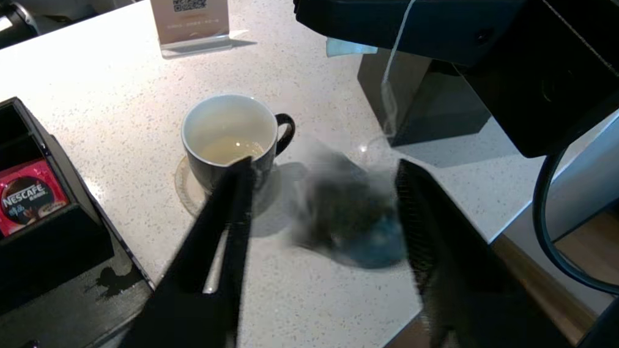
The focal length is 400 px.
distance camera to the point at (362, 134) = 0.519 meters
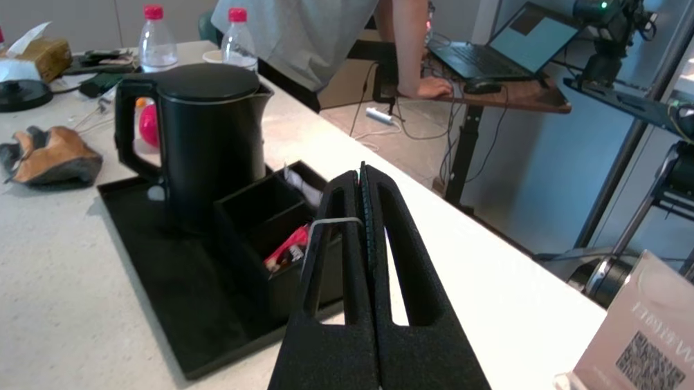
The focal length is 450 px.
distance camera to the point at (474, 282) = 0.539 meters
